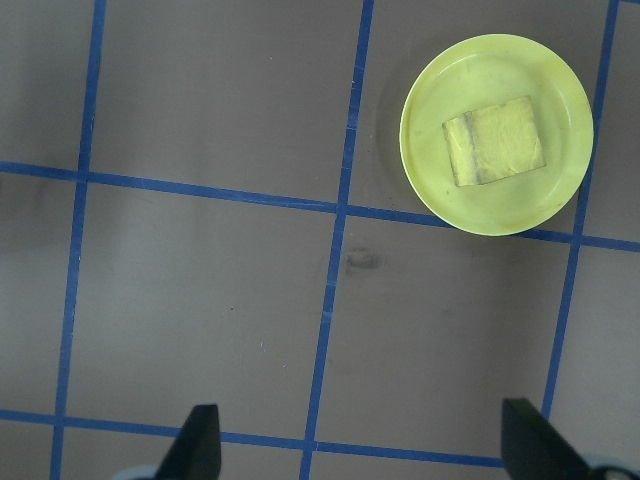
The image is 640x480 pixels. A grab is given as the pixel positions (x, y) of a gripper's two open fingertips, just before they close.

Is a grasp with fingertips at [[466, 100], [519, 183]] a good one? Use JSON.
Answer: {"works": true}

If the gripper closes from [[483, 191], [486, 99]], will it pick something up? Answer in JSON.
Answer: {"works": true}

